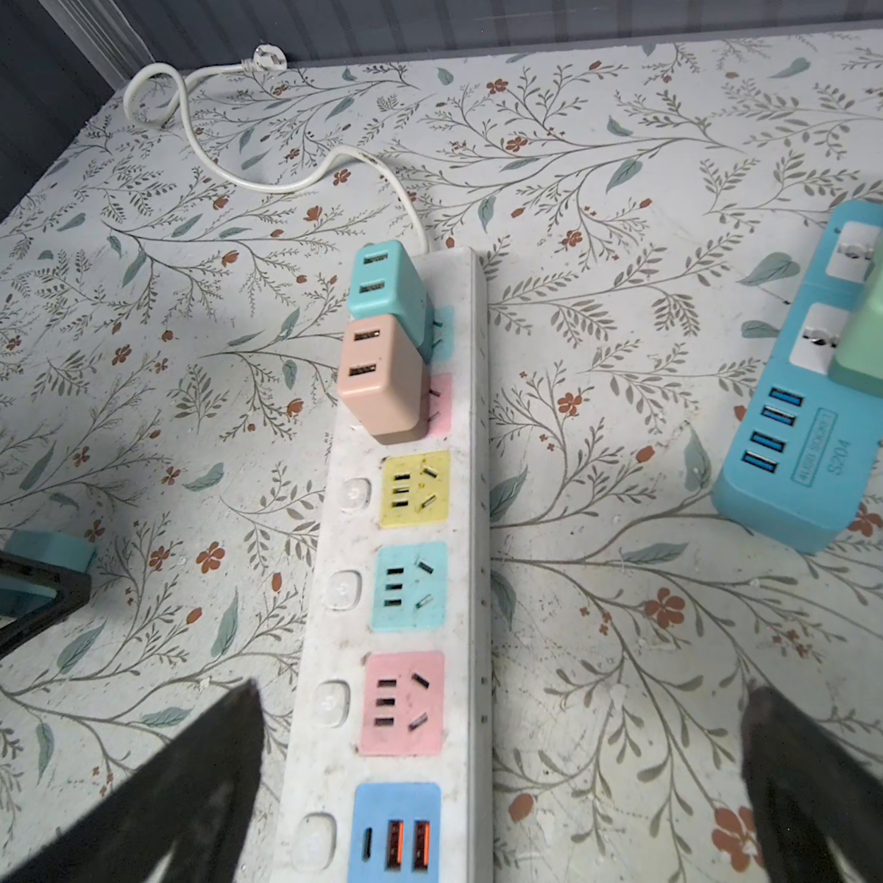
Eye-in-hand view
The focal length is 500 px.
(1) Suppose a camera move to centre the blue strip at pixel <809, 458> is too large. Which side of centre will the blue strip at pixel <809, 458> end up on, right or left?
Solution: Left.
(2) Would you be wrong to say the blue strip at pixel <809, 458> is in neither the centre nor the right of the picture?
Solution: Yes.
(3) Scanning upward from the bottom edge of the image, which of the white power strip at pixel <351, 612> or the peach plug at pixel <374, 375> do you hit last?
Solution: The peach plug.
